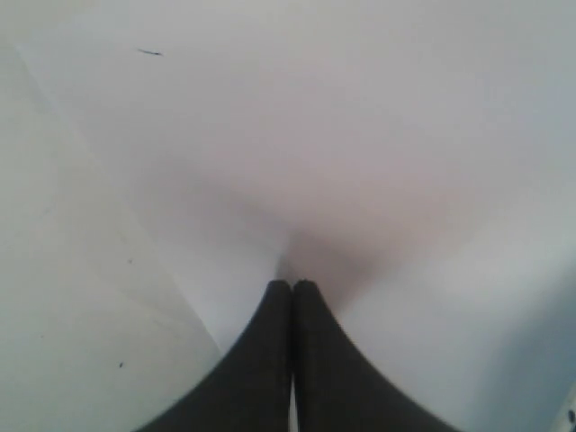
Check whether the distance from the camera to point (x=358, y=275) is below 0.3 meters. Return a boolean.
True
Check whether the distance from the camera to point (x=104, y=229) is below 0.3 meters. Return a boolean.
True
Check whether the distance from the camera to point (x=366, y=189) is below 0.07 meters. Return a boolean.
False
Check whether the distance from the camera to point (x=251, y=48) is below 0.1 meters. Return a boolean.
False
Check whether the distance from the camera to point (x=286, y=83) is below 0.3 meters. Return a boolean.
True
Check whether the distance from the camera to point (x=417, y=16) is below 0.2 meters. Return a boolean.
True
